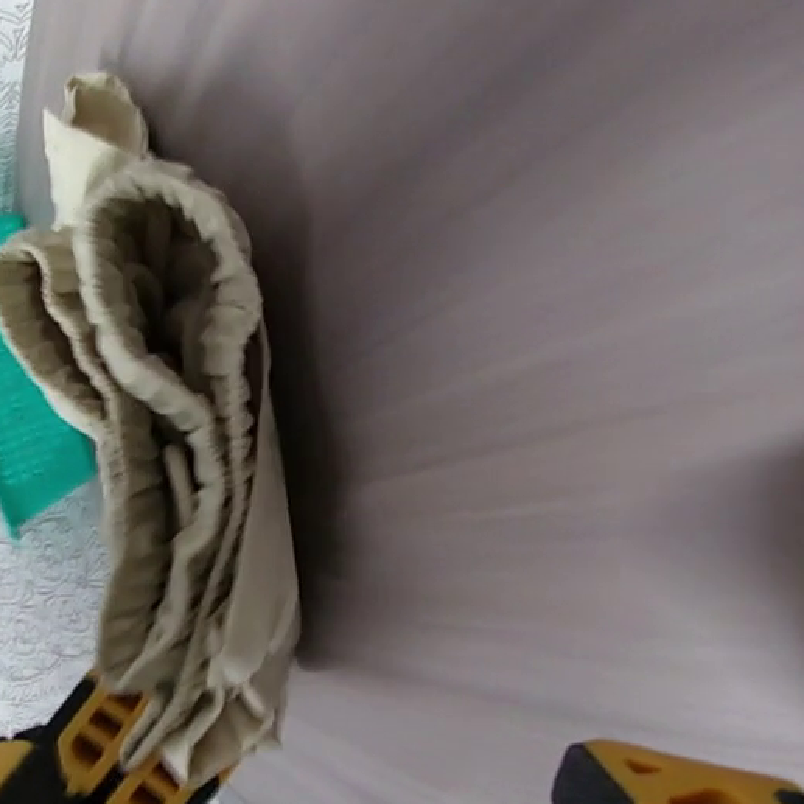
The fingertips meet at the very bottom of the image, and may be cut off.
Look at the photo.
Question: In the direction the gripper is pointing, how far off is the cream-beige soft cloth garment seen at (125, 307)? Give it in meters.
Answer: Along the tool axis, the cream-beige soft cloth garment seen at (125, 307) sits beyond the tool tip by 0.109 m.

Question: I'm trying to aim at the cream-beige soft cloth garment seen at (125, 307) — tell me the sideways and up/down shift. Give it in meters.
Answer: The lateral and vertical move bringing the gripper in line with the cream-beige soft cloth garment seen at (125, 307) is 0.054 m to the left and 0.046 m up.

